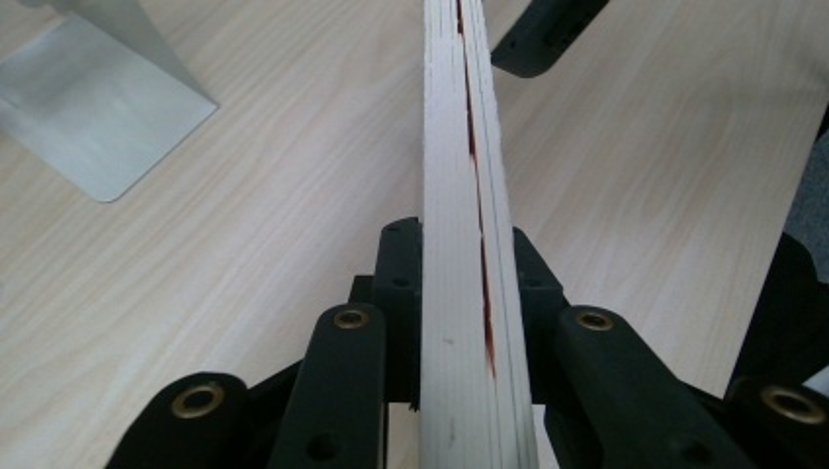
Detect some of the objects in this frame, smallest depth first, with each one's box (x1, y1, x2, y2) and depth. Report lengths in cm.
1. black plastic object: [491, 0, 608, 78], 14.4 cm
2. gray metal bookend: [0, 0, 217, 201], 25.5 cm

